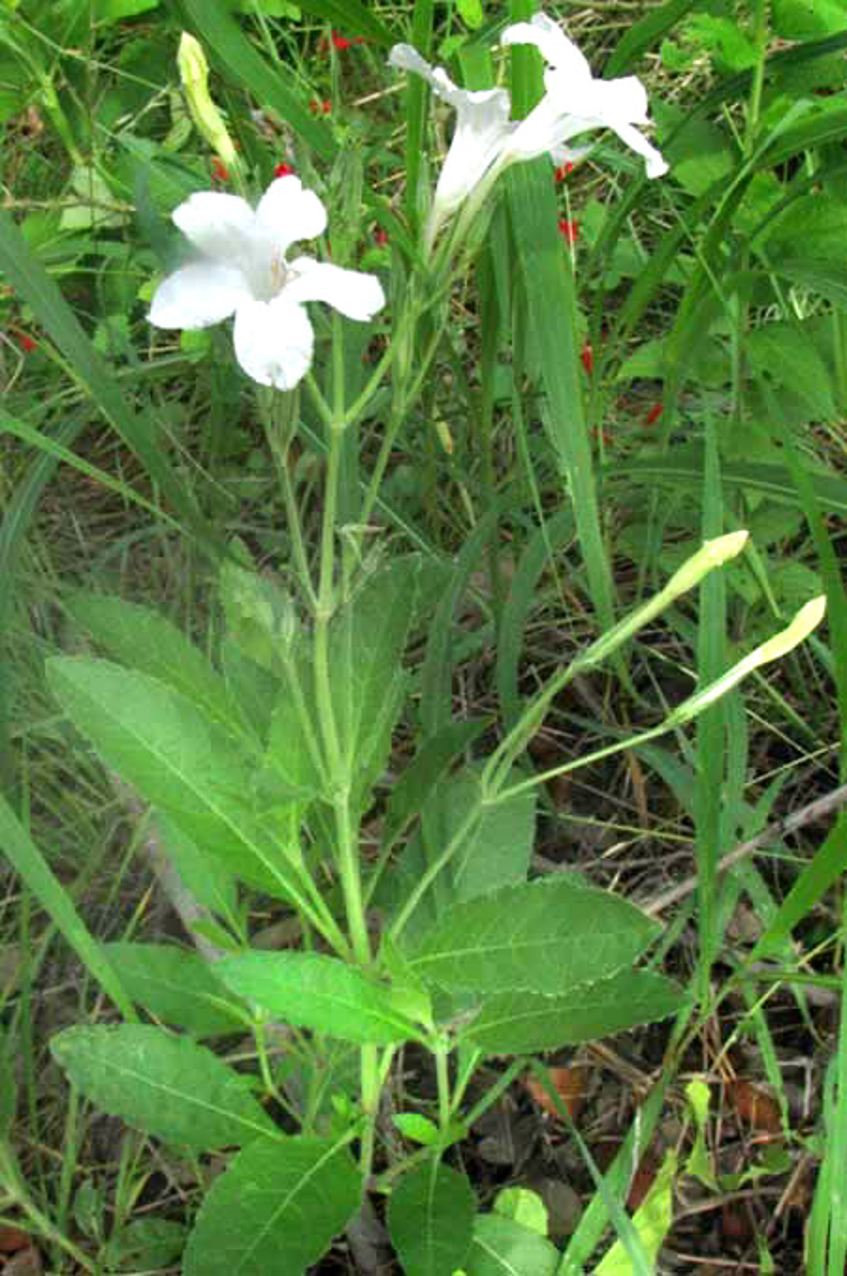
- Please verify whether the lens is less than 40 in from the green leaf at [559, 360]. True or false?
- true
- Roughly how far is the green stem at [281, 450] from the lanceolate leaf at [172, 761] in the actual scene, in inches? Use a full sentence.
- Taking depth into account, the green stem at [281, 450] and the lanceolate leaf at [172, 761] are 3.0 in apart.
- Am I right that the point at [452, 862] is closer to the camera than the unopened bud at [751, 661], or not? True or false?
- false
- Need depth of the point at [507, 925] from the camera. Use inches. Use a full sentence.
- The point at [507, 925] lies at roughly 17.8 in from the camera.
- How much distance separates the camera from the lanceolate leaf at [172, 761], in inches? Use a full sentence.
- The distance between the camera and the lanceolate leaf at [172, 761] comes out to 18.4 in.
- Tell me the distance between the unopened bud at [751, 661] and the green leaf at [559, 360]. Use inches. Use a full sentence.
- The 3D distance between the unopened bud at [751, 661] and the green leaf at [559, 360] comes to 3.6 in.
